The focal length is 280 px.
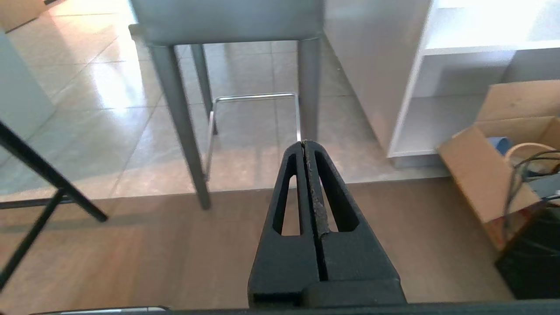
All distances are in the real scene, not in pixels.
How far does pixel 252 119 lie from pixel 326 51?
842 millimetres

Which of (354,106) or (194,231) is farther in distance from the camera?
(354,106)

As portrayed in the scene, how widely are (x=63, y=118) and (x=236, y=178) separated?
1.010 meters

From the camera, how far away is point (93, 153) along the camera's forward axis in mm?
1165

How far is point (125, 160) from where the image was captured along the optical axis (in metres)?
1.126

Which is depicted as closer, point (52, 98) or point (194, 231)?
point (194, 231)

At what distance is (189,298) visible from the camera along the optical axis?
0.726 m

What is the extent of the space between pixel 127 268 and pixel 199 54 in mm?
726

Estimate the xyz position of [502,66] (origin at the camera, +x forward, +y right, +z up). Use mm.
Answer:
(1085, 858, 358)

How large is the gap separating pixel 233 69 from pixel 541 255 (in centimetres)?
158.7

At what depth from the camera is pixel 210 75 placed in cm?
165.8

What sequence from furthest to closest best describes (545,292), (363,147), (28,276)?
1. (363,147)
2. (28,276)
3. (545,292)

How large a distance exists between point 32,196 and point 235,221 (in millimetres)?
761

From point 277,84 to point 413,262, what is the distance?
1.114 metres

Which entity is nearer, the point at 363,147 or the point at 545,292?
the point at 545,292

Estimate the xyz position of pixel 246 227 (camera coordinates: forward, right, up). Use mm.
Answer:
(875, -110, -213)

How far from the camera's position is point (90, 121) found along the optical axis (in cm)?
134.2

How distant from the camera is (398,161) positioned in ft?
3.343

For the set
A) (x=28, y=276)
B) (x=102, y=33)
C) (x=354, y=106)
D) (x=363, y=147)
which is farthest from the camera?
(x=102, y=33)

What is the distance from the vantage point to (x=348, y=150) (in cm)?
112.1

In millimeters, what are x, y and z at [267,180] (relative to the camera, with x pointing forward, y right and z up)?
(1017, -52, -78)

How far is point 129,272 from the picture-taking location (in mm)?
782

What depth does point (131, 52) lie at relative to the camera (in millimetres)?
1954
